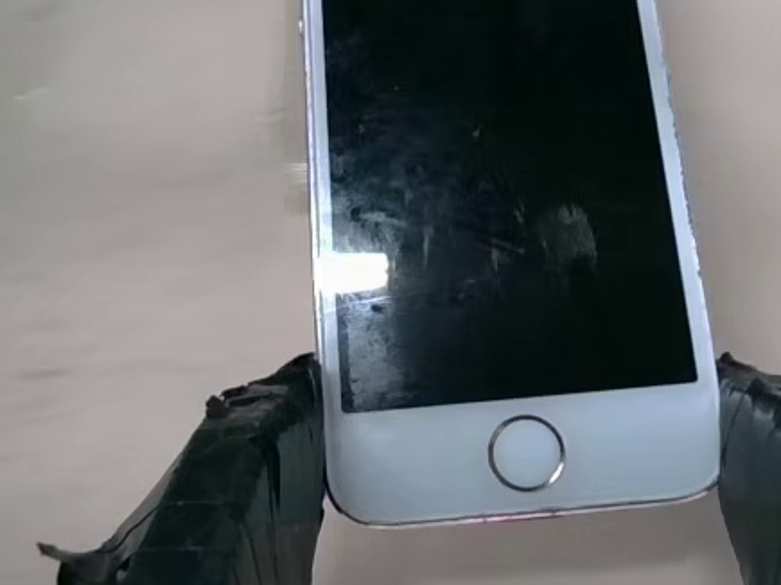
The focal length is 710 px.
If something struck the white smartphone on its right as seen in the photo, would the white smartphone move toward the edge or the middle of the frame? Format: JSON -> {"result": "the middle"}
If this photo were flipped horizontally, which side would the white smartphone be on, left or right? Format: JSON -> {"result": "left"}
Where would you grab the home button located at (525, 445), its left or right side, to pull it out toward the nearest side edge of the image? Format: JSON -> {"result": "right"}
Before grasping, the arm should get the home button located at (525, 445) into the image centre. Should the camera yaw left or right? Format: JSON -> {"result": "right"}
